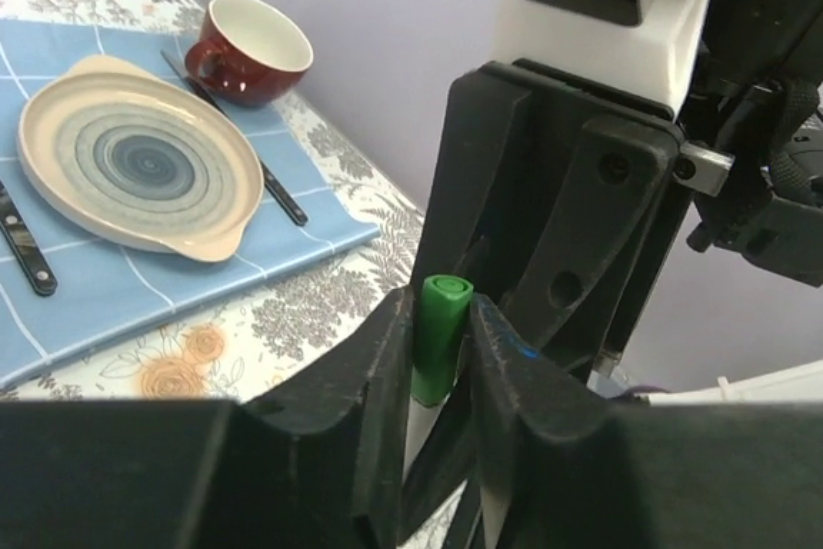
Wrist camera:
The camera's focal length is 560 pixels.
<question>After spinning the image a full circle, would the pale plate located at (122, 149) lie left or right of centre?</question>
<answer>left</answer>
<question>Which side edge, left or right, could the pale plate located at (122, 149) reach only after the longer sideways trip?</question>
<answer>right</answer>
